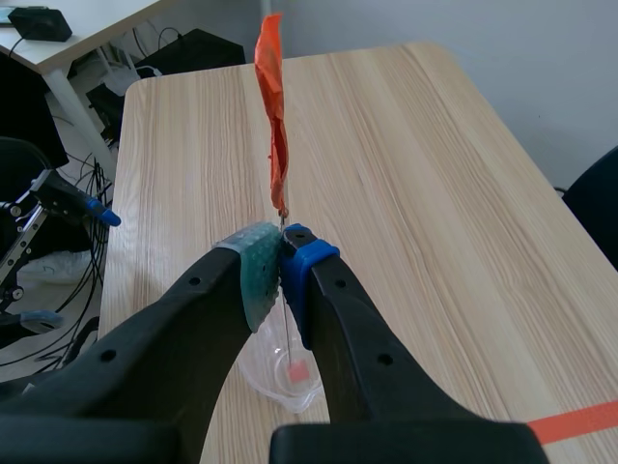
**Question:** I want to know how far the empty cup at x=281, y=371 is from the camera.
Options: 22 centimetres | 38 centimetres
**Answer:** 38 centimetres

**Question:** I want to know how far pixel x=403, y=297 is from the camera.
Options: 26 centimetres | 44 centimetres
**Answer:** 44 centimetres

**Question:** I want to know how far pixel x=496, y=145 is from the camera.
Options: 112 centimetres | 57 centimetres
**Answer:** 57 centimetres

